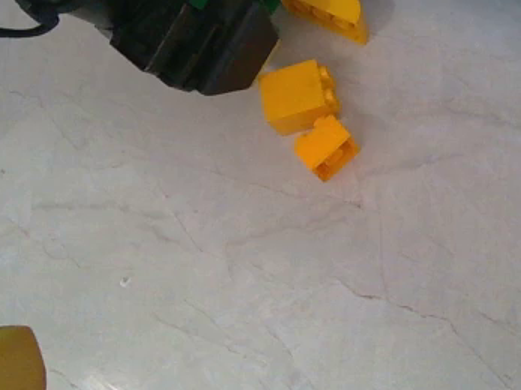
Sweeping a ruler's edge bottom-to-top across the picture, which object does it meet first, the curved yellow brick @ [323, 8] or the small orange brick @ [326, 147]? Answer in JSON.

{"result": "the small orange brick"}

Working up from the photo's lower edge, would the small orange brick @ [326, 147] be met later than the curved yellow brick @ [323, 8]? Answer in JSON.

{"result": "no"}

